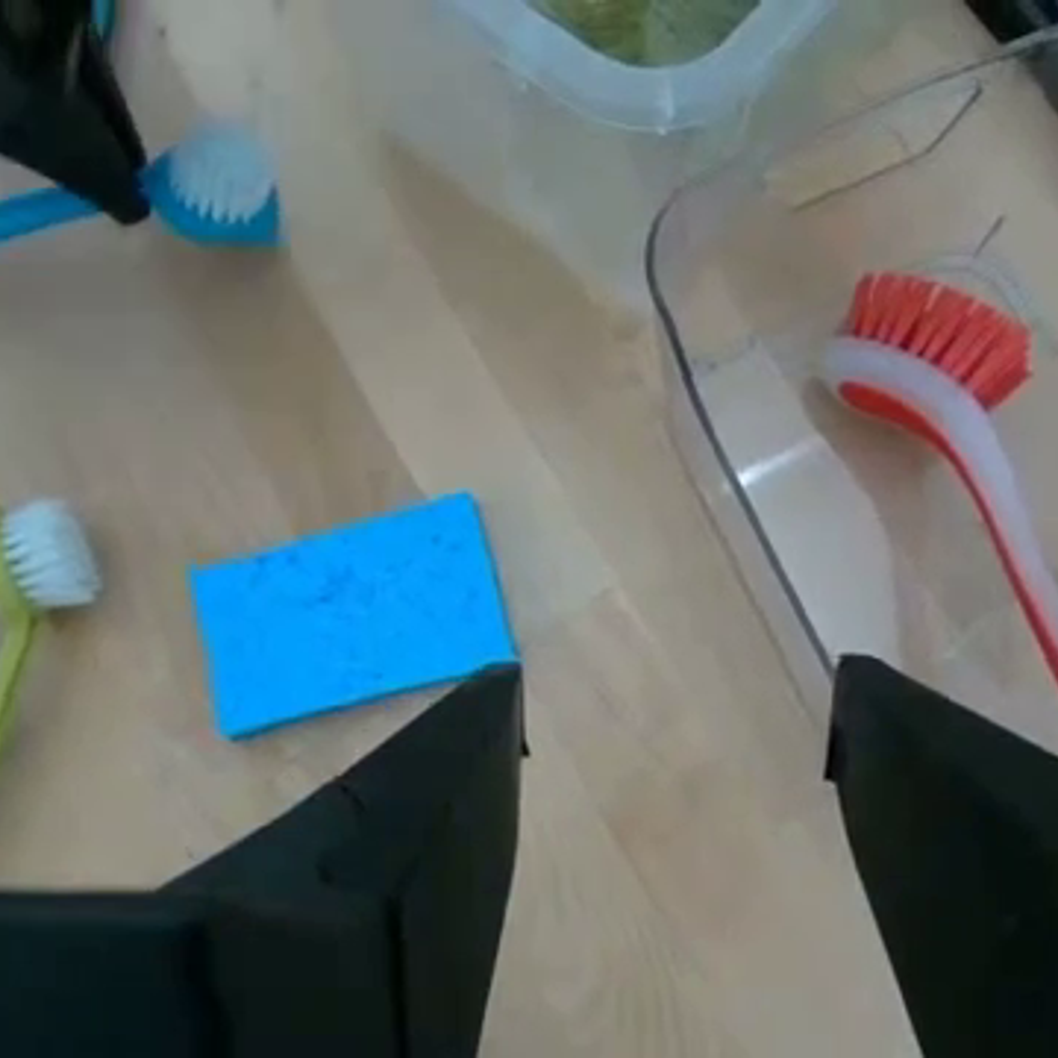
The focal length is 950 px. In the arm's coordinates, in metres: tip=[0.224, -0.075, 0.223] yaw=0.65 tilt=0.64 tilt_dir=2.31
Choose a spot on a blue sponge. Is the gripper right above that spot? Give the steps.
Blue sponge: at (348, 618)
Going straight down, the gripper lands at: (649, 771)
Offset right in the image ≈ -0.102 m
Offset up in the image ≈ 0.050 m
Image right, in the arm's axes = (cos(yaw), sin(yaw)) = (cos(0.65), sin(0.65)) = (0.796, 0.605)
Image up, in the arm's axes = (-sin(yaw), cos(yaw)) = (-0.605, 0.796)
Move = offset right × image right + offset up × image up = -0.102 × (0.796, 0.605) + 0.050 × (-0.605, 0.796) = (-0.111, -0.022) m
New position = tip + move = (0.224, -0.075) + (-0.111, -0.022) = (0.113, -0.097) m
Length of the move = √((-0.111)² + (-0.022)²) = 0.113 m
Lined up (within 0.02 m)? 0.113 ≥ 0.02, so no
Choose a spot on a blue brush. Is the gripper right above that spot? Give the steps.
Blue brush: at (210, 189)
Going straight down, the gripper lands at: (649, 771)
Offset right in the image ≈ -0.155 m
Offset up in the image ≈ 0.202 m
Image right, in the arm's axes = (cos(yaw), sin(yaw)) = (cos(0.65), sin(0.65)) = (0.796, 0.605)
Image up, in the arm's axes = (-sin(yaw), cos(yaw)) = (-0.605, 0.796)
Move = offset right × image right + offset up × image up = -0.155 × (0.796, 0.605) + 0.202 × (-0.605, 0.796) = (-0.246, 0.067) m
New position = tip + move = (0.224, -0.075) + (-0.246, 0.067) = (-0.022, -0.008) m
Length of the move = √((-0.246)² + 0.067²) = 0.255 m
Lined up (within 0.02 m)? 0.255 ≥ 0.02, so no
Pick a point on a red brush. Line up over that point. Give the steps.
Red brush: at (930, 357)
Going straight down, the gripper lands at: (649, 771)
Offset right in the image ≈ 0.095 m
Offset up in the image ≈ 0.131 m
Image right, in the arm's axes = (cos(yaw), sin(yaw)) = (cos(0.65), sin(0.65)) = (0.796, 0.605)
Image up, in the arm's axes = (-sin(yaw), cos(yaw)) = (-0.605, 0.796)
Move = offset right × image right + offset up × image up = 0.095 × (0.796, 0.605) + 0.131 × (-0.605, 0.796) = (-0.004, 0.162) m
New position = tip + move = (0.224, -0.075) + (-0.004, 0.162) = (0.220, 0.087) m
Length of the move = √((-0.004)² + 0.162²) = 0.162 m
Lined up to begin with (within 0.02 m)? 0.162 ≥ 0.02, so no
